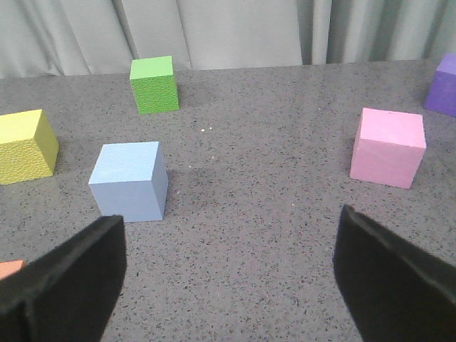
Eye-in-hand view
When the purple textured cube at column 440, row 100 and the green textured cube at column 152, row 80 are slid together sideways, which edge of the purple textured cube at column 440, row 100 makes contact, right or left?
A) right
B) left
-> B) left
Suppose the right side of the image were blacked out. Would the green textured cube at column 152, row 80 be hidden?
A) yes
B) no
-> B) no
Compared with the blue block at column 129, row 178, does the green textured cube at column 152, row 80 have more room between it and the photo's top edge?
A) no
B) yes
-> A) no
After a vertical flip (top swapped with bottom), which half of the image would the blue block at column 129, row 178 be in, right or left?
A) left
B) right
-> A) left
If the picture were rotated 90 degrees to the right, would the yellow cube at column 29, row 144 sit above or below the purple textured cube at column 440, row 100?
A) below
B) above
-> B) above
